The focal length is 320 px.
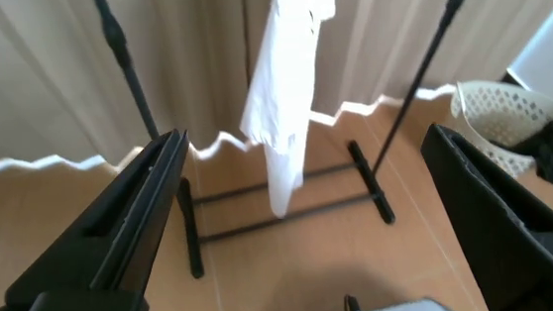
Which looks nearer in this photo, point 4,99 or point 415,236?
point 4,99

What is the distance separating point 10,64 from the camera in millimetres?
906

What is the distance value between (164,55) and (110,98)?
257 mm

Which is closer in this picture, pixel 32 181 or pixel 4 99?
pixel 4 99

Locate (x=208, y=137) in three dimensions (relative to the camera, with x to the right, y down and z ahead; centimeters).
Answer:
(-29.5, -8.0, 139.5)

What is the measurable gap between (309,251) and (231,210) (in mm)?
346

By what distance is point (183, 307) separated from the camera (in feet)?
3.467

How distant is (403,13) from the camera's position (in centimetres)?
113.0

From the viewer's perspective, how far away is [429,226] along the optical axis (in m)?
1.256

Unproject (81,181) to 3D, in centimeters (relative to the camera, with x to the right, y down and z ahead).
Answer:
(-79.8, 10.7, 131.5)

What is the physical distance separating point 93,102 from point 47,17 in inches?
12.65

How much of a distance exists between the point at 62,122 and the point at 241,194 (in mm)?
698

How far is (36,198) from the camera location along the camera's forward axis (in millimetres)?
1264

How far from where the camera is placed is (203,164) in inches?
55.73

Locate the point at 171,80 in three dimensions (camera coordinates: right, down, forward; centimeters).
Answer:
(-36.3, -26.0, 111.2)

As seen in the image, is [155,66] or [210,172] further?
[210,172]

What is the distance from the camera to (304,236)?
1.225 metres

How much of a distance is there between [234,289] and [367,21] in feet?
3.413

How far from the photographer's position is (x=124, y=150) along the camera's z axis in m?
1.324

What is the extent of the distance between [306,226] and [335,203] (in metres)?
0.155

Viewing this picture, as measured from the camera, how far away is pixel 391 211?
50.07 inches
